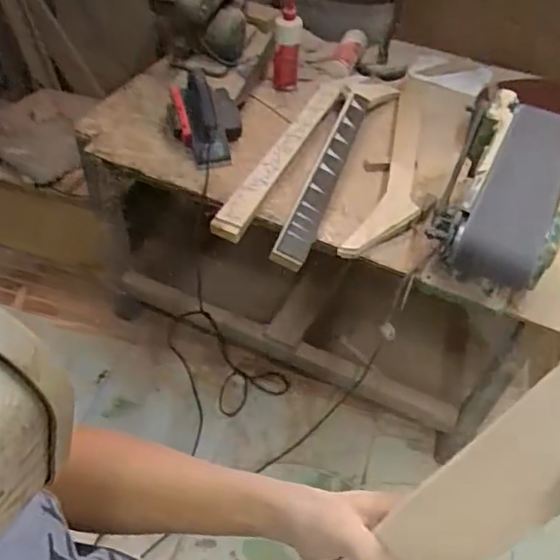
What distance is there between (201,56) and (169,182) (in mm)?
399

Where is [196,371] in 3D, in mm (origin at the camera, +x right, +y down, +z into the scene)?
(-241, 265, 1613)

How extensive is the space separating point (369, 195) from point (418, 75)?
52.9cm

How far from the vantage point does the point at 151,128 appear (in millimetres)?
1183

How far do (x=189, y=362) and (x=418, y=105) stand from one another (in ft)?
3.06

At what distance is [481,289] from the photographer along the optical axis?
990 millimetres

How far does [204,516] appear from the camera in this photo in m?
0.43

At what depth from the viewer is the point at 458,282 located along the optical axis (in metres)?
1.01

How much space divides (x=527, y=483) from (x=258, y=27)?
1412mm

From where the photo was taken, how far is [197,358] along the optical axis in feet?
5.33

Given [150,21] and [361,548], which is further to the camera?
[150,21]

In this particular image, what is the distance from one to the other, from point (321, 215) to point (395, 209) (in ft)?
0.54

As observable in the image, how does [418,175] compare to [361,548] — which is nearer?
[361,548]

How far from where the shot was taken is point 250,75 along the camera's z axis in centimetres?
140.7

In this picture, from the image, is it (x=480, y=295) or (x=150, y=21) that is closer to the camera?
(x=480, y=295)

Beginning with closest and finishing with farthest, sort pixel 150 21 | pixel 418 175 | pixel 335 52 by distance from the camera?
1. pixel 418 175
2. pixel 335 52
3. pixel 150 21

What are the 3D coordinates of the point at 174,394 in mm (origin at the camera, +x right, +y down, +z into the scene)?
(-302, 326, 1594)

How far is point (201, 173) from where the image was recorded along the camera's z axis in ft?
3.84

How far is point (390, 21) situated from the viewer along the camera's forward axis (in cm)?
140.2

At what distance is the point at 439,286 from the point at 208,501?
0.70m

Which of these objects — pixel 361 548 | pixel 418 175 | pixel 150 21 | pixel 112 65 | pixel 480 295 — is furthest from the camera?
pixel 112 65

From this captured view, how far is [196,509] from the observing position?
42.7 centimetres

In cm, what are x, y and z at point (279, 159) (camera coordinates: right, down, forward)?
(-0.1, -24.6, 114.4)
